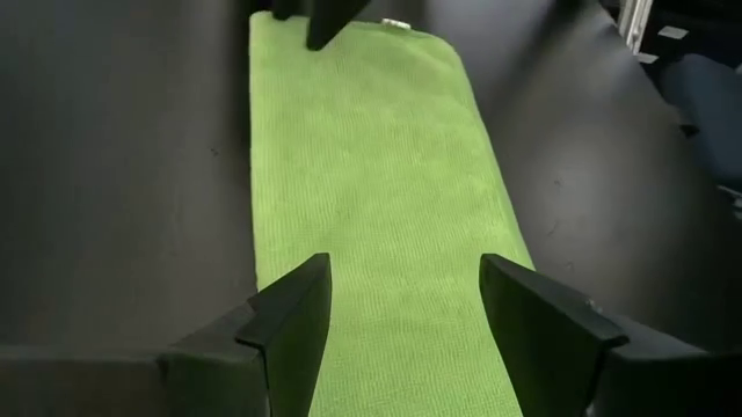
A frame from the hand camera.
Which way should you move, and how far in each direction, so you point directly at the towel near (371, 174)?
left: 1.2 cm, then up: 0.2 cm
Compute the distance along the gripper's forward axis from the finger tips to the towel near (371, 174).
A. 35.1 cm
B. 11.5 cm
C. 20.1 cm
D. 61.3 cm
B
